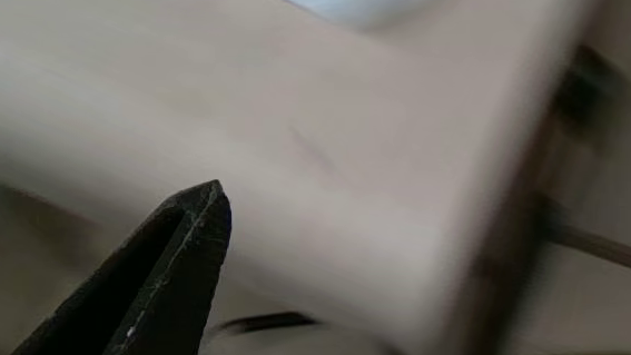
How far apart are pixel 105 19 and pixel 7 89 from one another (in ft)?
0.17

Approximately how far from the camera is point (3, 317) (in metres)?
1.16

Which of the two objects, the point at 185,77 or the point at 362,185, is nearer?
the point at 362,185

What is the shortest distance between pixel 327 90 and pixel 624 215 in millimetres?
710

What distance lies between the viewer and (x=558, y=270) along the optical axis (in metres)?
1.00

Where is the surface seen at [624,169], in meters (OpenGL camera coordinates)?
(0.360, 0.012, -0.785)

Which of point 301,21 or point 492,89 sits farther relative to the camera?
point 301,21

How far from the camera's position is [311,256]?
0.842 ft

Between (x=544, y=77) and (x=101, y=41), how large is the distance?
0.19 meters

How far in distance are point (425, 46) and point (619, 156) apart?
0.57m

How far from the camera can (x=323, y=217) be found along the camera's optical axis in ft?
0.85

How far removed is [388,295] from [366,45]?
4.16 inches

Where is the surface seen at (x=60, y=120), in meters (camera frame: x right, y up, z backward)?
(-0.103, 0.023, -0.321)

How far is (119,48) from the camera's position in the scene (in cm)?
32.2

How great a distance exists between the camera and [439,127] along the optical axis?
26.4 cm

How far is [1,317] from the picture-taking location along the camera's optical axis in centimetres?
115.7

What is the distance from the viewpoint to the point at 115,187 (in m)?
0.31

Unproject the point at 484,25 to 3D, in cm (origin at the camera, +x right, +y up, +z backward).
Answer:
(6.9, 6.2, -28.6)

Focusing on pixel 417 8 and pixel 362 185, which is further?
pixel 417 8

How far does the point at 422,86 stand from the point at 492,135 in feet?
0.11

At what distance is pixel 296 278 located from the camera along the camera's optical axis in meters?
0.26
